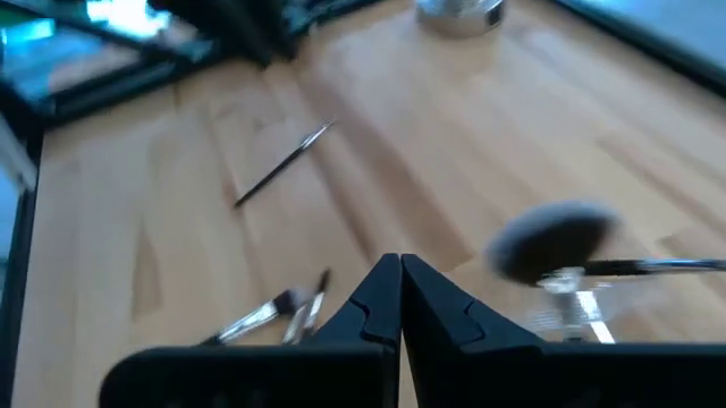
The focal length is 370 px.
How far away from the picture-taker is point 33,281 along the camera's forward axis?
37.2cm

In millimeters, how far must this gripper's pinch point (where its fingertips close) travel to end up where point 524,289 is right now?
228

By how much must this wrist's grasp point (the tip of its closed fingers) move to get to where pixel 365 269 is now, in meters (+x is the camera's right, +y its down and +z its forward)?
(-0.014, 0.039, 0.221)

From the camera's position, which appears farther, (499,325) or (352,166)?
(352,166)

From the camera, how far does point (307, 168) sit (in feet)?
1.347

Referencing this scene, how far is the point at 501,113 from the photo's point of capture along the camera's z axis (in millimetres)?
417

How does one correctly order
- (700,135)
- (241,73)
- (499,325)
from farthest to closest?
1. (241,73)
2. (700,135)
3. (499,325)

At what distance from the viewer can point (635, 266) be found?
0.715 ft

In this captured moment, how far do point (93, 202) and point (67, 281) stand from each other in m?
0.102

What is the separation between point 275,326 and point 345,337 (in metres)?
0.273

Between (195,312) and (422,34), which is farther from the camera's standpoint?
(422,34)

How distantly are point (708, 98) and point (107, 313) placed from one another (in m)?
0.644

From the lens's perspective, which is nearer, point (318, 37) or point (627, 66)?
point (627, 66)

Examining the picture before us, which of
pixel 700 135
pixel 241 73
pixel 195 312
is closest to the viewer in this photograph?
pixel 195 312

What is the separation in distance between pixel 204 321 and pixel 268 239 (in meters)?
0.091

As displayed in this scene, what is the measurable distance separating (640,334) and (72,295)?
1.632 feet

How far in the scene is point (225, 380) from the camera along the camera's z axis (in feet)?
0.114

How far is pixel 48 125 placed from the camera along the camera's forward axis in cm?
51.3

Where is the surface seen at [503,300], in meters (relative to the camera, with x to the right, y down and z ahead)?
(0.107, 0.077, 0.297)

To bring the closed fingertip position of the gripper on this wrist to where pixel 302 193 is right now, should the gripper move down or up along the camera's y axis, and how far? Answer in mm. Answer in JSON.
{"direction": "up", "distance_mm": 31}

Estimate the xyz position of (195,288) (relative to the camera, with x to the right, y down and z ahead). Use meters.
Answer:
(-0.163, 0.078, 0.342)

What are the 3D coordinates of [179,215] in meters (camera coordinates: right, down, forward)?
(-0.205, 0.012, 0.395)

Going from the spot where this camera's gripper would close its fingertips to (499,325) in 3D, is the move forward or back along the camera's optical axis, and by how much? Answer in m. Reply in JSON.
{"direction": "back", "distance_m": 0.044}

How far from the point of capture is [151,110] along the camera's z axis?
1.689 feet

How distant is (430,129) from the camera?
0.418m

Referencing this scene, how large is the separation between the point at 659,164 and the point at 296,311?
366 mm

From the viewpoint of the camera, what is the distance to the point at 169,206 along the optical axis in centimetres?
40.5
